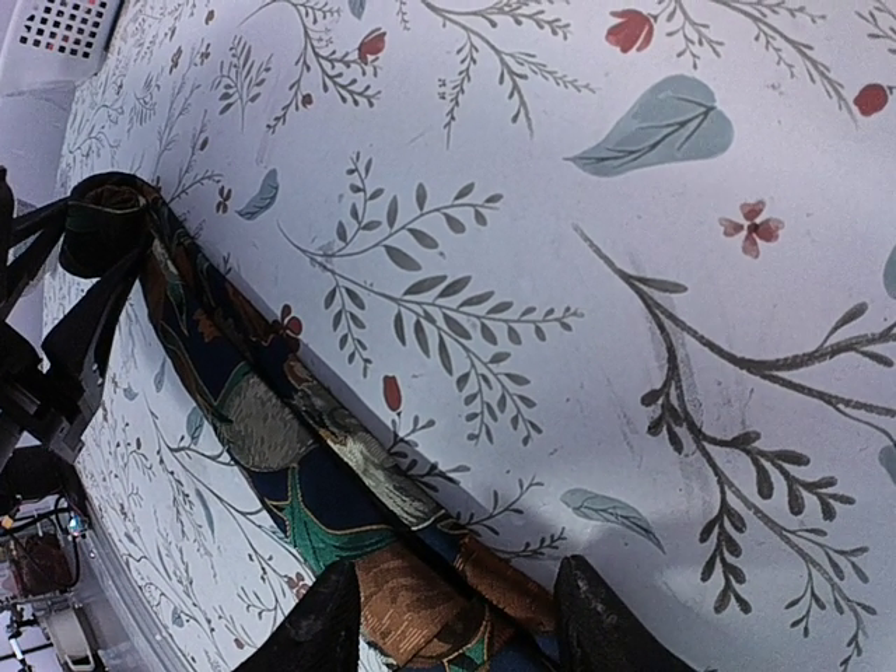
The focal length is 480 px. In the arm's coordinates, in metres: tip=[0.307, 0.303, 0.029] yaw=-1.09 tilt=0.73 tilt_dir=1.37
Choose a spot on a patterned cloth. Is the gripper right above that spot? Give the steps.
Patterned cloth: pixel (445, 605)
Going straight down, the gripper lands at: (485, 555)
Gap right in the image ≈ -0.007 m
Gap up in the image ≈ -0.013 m
Image right, in the arm's axes = (cos(yaw), sin(yaw)) = (cos(-1.09), sin(-1.09)) = (0.462, -0.887)
Image up, in the arm's axes = (-sin(yaw), cos(yaw)) = (0.887, 0.462)
Move = gap right * image right + gap up * image up = -0.007 * (0.462, -0.887) + (-0.013) * (0.887, 0.462) = (-0.015, 0.000) m
Target = tip + move = (0.307, 0.303) + (-0.015, 0.000) = (0.292, 0.303) m
Length of the move = sqrt((-0.015)^2 + 0.000^2) = 0.015 m
Lined up (within 0.02 m)? 0.015 < 0.02, so yes
